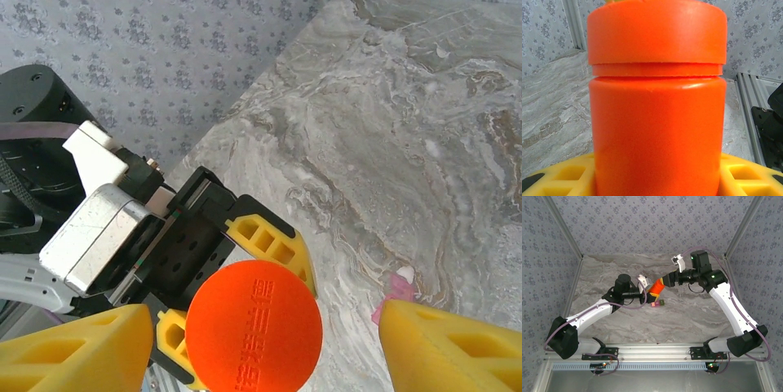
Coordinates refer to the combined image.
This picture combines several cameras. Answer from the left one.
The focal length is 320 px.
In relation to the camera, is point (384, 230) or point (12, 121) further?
point (384, 230)

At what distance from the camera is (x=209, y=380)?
109mm

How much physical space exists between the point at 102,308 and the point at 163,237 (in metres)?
0.377

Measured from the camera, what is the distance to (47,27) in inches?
21.49

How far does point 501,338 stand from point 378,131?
469mm

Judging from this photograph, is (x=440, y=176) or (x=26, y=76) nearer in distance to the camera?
(x=26, y=76)

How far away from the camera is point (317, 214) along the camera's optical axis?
486 millimetres

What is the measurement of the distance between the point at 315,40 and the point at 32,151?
0.650 meters

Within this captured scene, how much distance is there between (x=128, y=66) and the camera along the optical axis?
64.3 centimetres

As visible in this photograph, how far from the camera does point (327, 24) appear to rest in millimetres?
692

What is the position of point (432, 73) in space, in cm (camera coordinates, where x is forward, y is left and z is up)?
(49.3, -26.7, 19.1)

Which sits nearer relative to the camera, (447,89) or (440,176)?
(440,176)

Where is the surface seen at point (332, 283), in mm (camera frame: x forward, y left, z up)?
(424, -95, -116)

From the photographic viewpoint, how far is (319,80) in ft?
2.041

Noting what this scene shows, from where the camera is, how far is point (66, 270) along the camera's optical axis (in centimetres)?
12.0

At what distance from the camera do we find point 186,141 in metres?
0.799

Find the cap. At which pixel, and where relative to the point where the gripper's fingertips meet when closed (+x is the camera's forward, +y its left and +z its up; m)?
(253, 327), offset (0.019, 0.004, -0.011)

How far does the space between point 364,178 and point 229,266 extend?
0.394 meters
